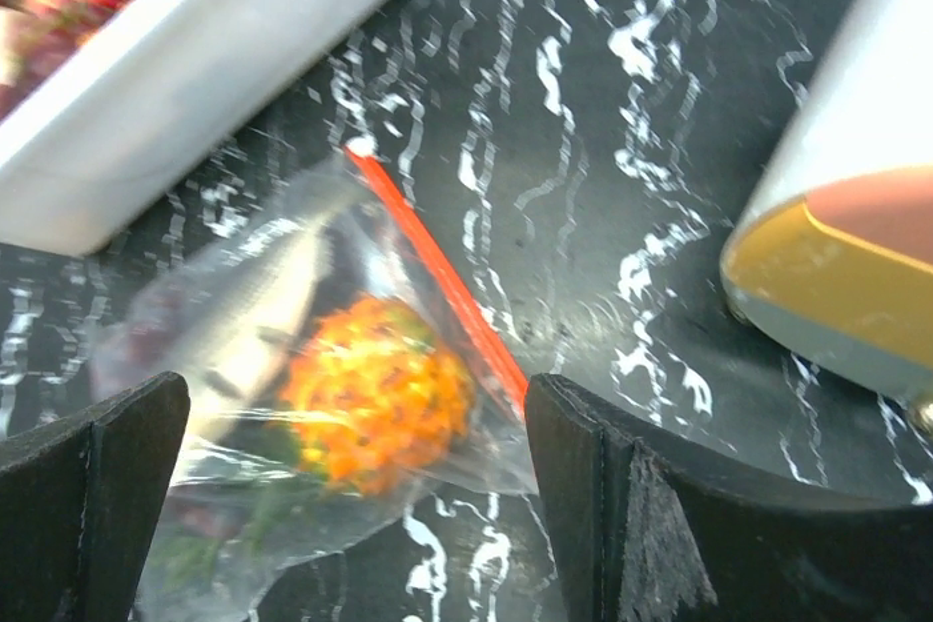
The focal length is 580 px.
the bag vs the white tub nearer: the bag
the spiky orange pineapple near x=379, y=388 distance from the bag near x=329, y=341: 3.5 cm
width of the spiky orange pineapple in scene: 9.4 cm
